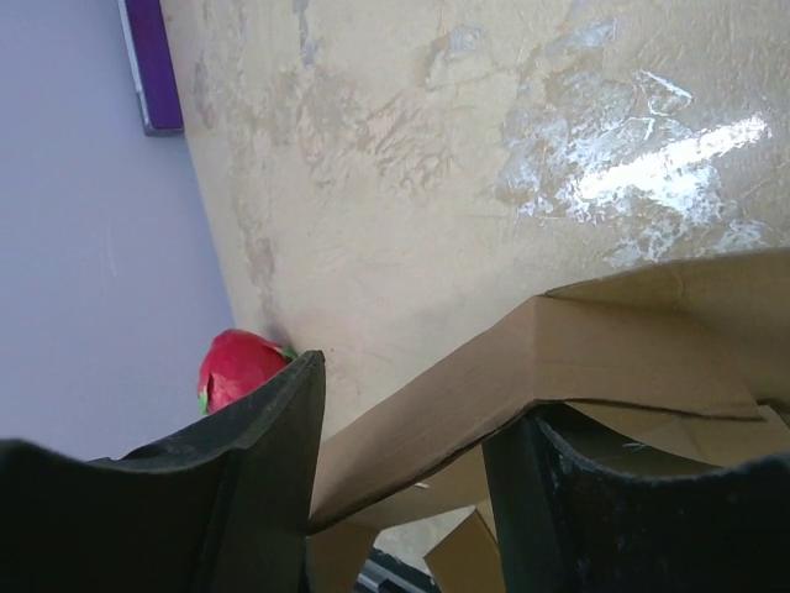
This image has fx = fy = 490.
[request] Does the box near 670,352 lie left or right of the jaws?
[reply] Right
